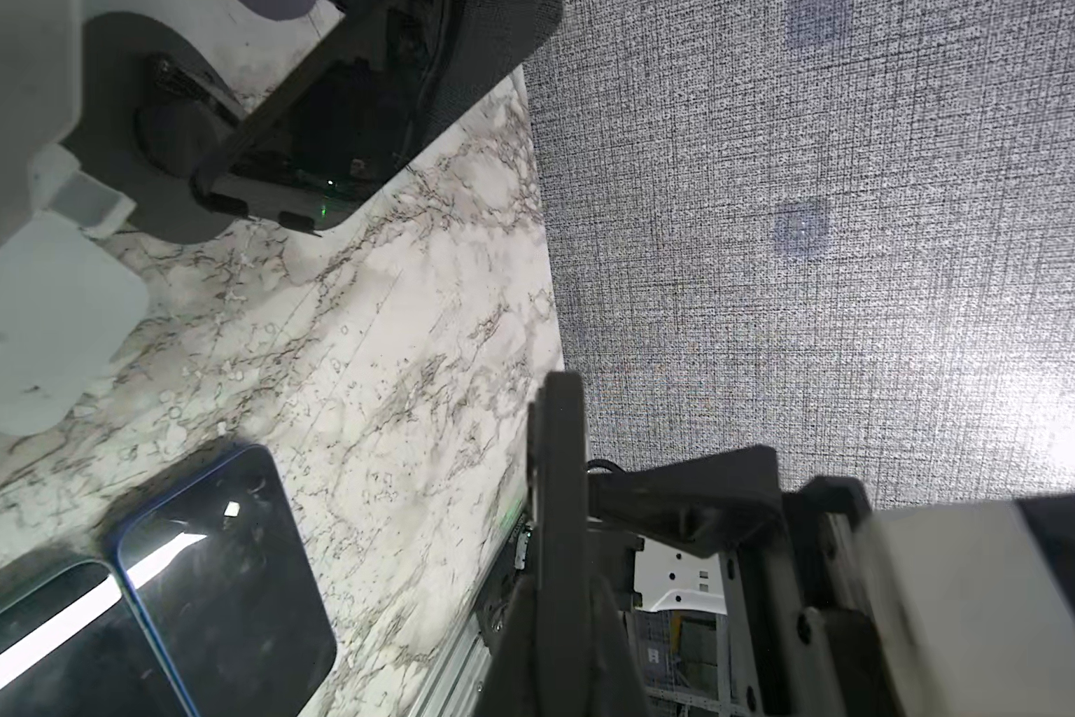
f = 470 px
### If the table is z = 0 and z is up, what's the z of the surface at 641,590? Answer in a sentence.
It's 6.1 in up.

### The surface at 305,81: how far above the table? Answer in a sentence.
Its height is 4.2 in.

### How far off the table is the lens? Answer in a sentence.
It's 9.2 in up.

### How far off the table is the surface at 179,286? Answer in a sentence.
It's 0.0 in up.

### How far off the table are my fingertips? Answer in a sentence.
The tips are 7.9 in up.

